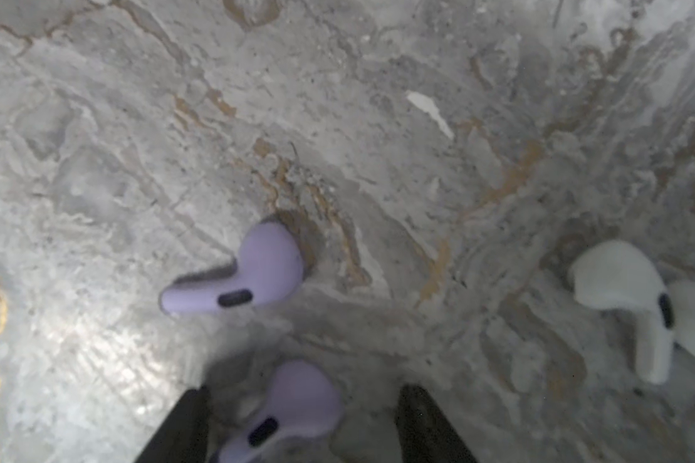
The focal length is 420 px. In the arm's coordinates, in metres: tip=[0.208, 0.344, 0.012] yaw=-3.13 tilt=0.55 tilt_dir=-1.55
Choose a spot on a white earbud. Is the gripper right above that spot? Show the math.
White earbud: at (612, 273)
Spot straight below the gripper: (300, 411)
Gap right in the image ≈ 0.068 m
Gap up in the image ≈ 0.029 m
Image right, in the arm's axes = (cos(yaw), sin(yaw)) = (cos(-3.13), sin(-3.13)) = (-1.000, -0.012)
Image up, in the arm's axes = (-sin(yaw), cos(yaw)) = (0.012, -1.000)
Move = gap right × image right + gap up × image up = 0.068 × (-1.000, -0.012) + 0.029 × (0.012, -1.000) = (-0.068, -0.030) m
Target = tip + move = (0.208, 0.344) + (-0.068, -0.030) = (0.140, 0.314) m
Distance to move = √((-0.068)² + (-0.030)²) = 0.074 m
Lined up (within 0.02 m)? 0.074 ≥ 0.02, so no
